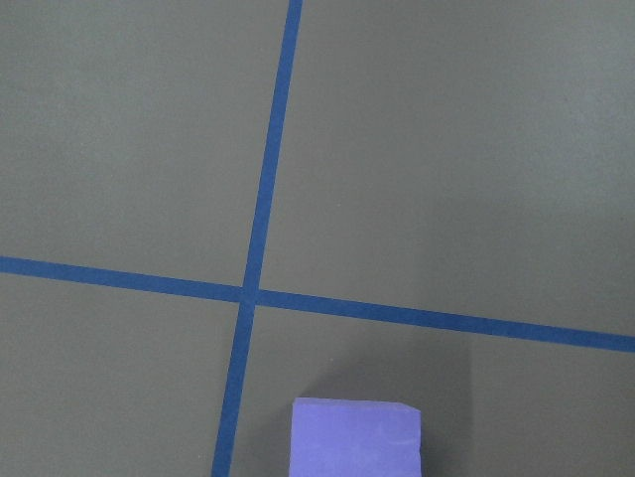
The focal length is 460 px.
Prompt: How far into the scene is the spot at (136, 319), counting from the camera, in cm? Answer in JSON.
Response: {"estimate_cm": 28.2}

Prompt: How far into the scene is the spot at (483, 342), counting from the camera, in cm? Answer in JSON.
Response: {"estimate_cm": 28.3}

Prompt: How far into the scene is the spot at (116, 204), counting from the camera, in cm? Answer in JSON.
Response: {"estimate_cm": 30.0}

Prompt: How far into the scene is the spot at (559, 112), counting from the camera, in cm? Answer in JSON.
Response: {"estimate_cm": 32.5}

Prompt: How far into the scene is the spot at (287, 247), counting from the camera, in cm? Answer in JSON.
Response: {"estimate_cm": 29.6}

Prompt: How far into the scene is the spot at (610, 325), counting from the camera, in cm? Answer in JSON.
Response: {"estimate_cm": 28.8}

